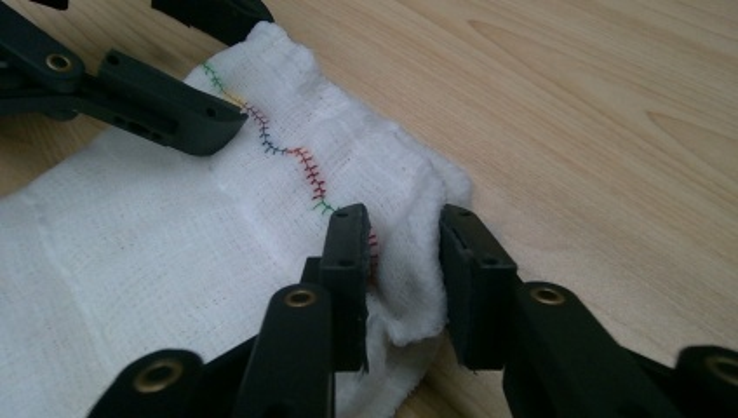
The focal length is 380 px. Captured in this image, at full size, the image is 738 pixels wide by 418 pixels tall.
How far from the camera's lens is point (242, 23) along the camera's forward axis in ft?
0.462

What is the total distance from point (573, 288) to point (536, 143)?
50 mm

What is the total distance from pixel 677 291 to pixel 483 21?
0.121 meters

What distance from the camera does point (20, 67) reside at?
0.311ft

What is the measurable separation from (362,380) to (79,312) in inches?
2.65

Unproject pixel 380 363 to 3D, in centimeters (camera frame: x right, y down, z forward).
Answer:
(0.2, 3.2, 7.9)

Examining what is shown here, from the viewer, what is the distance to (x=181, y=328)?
0.084 meters

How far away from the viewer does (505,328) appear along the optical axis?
0.225 feet

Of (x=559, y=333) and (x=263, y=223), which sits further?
(x=263, y=223)

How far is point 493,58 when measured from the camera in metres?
0.148

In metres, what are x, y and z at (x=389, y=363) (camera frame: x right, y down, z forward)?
(0.004, 0.033, 0.080)

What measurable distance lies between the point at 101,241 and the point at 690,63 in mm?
201

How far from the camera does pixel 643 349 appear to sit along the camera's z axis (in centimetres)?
9.8

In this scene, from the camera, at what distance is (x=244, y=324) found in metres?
0.083

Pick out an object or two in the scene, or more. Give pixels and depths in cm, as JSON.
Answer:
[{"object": "cloth", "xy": [174, 235], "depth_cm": 9.4}]

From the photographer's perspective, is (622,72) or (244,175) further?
(622,72)

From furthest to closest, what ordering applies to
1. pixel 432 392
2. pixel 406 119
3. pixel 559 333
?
pixel 406 119, pixel 432 392, pixel 559 333

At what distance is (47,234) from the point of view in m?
0.095
